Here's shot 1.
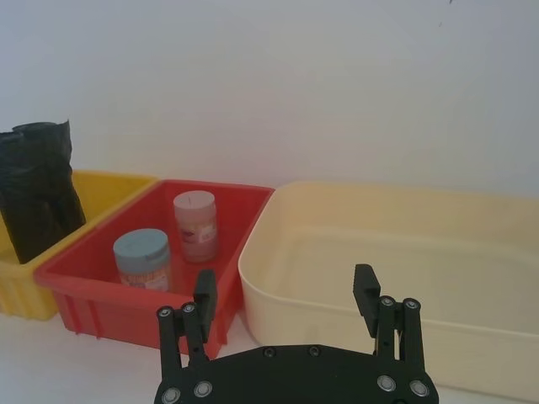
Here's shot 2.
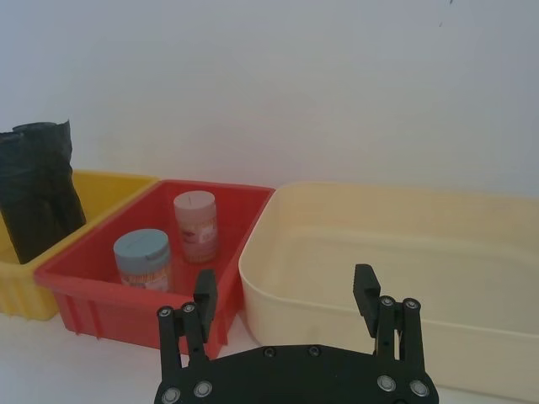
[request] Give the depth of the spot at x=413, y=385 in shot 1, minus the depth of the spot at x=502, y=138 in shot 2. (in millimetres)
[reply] -345
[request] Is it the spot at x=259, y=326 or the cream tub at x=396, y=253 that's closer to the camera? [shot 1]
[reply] spot at x=259, y=326
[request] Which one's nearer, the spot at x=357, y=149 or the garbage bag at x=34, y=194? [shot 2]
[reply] garbage bag at x=34, y=194
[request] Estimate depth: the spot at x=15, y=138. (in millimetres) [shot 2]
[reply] 376
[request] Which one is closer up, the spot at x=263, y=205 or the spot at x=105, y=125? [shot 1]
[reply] spot at x=263, y=205
